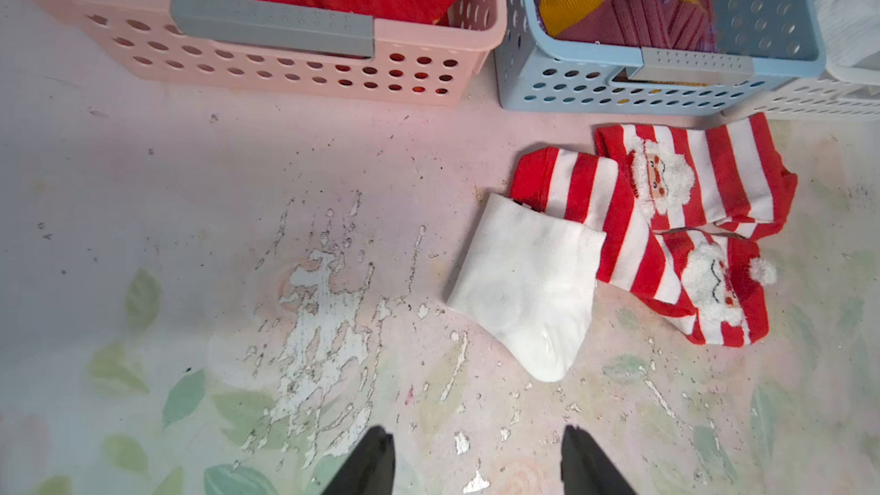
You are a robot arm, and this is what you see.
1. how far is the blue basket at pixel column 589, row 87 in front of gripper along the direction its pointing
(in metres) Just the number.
0.193
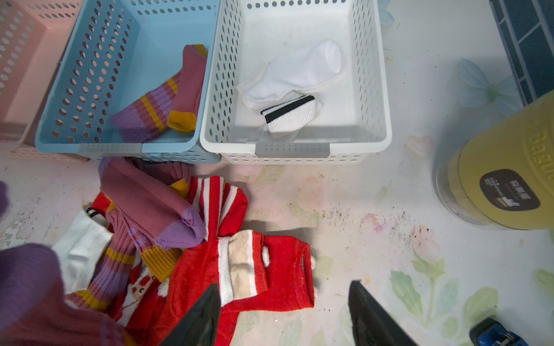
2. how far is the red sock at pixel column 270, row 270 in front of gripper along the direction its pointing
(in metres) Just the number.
0.116
